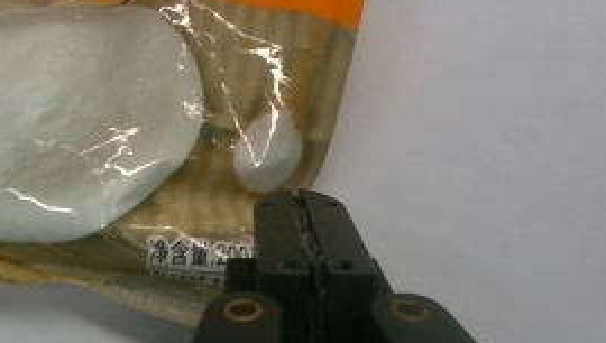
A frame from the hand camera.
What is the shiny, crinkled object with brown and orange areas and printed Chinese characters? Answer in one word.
Package
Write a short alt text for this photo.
A closed black gripper points at a shiny brown and orange plastic package lying on a pale surface.
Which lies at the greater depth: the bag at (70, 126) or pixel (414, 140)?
Pixel (414, 140)
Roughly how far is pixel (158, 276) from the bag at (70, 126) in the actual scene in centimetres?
5.1 centimetres
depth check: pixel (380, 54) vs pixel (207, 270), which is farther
Pixel (380, 54)
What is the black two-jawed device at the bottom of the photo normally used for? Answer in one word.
Gripping
